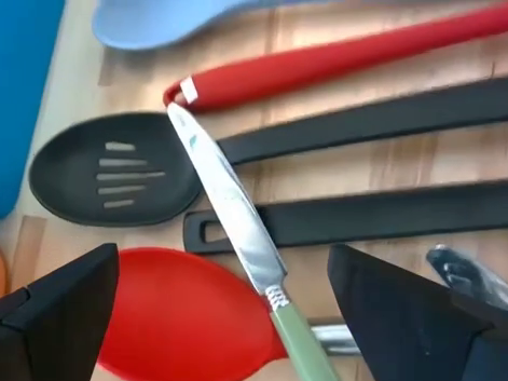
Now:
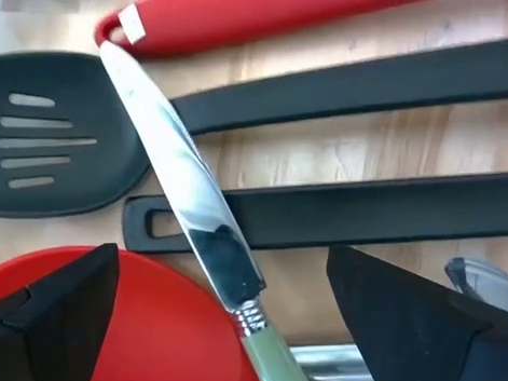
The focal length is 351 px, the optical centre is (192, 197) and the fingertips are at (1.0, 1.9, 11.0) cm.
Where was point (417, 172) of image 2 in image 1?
[411, 183]
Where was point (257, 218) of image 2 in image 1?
[283, 224]
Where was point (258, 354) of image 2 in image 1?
[282, 325]
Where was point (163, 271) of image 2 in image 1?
[212, 267]
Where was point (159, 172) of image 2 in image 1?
[209, 193]
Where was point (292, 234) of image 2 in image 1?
[310, 232]
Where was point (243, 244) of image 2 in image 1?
[271, 244]
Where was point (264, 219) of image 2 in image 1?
[289, 224]
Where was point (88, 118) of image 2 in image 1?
[159, 157]
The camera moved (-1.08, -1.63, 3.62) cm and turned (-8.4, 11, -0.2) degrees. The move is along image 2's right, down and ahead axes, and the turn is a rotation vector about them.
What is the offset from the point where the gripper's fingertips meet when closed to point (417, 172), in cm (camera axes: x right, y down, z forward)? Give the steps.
Match in image 1: (411, 183)
Lens distortion: small
Without the rotation = (411, 183) rotated by (8.4, -11, 0.2) degrees = (329, 135)
Shift in x = 329 - 417 = -88 px
Pixels from centre = 329 - 192 = 137 px
Depth = (focal length × move right - pixels from centre × move ahead) / shift = (351 × (-1.08) - 137 × 3.62) / (-88) = (-379.08 - 495.94) / (-88) = -875.02 / (-88) = 9.9 cm
Right of the camera = (x - centre x) × depth / focal length = (417 - 192) × 9.9 / 351 = 6.3 cm
Down from the camera = (y - centre y) × depth / focal length = (172 - 197) × 9.9 / 351 = -0.7 cm
Offset = (right, down, depth) - fingertips = (6.3, -0.7, 9.9) - (1.0, 1.9, 11.0) = (5.3, -2.6, -1.1) cm
Is that point where the fingertips would close? no
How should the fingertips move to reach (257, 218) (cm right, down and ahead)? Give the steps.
Match in image 1: (283, 224)
Lens distortion: small
Without the rotation = (283, 224) rotated by (8.4, -11, 0.2) degrees = (214, 172)
Shift in y = 172 - 218 = -46 px
Pixels from centre = 172 - 197 = -25 px
Depth = (focal length × move down - pixels from centre × move ahead) / shift = (351 × (-1.63) - (-25) × 3.62) / (-46) = (-572.13 - (-90.5)) / (-46) = -481.63 / (-46) = 10.5 cm
Right of the camera = (x - centre x) × depth / focal length = (257 - 192) × 10.5 / 351 = 1.9 cm
Down from the camera = (y - centre y) × depth / focal length = (218 - 197) × 10.5 / 351 = 0.6 cm
Offset = (right, down, depth) - fingertips = (1.9, 0.6, 10.5) - (1.0, 1.9, 11.0) = (0.9, -1.3, -0.5) cm
Is that point where the fingertips would close? maybe
